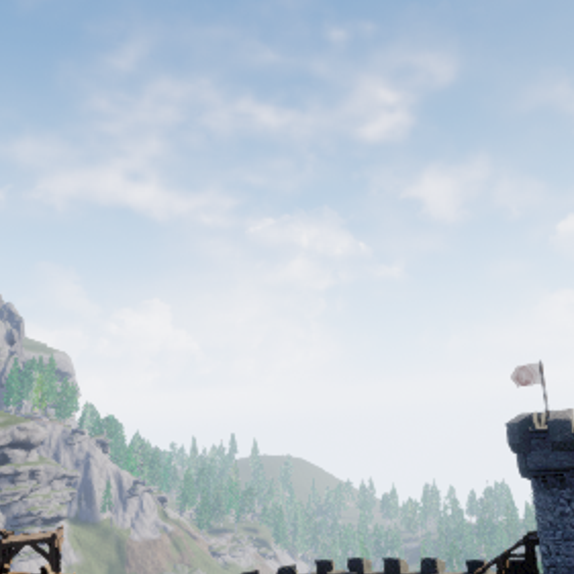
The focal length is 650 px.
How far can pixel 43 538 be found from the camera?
4521 cm

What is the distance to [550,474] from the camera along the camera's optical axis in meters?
36.8

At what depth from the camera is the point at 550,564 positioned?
36568 millimetres

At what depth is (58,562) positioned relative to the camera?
4857 centimetres

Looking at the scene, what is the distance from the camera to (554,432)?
36.5m

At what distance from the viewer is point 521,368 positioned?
4508 cm

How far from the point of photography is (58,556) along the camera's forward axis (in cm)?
4865

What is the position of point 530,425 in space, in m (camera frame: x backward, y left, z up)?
(-37.86, -14.92, -8.35)

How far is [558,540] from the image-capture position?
120ft

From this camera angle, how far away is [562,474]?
3650 cm
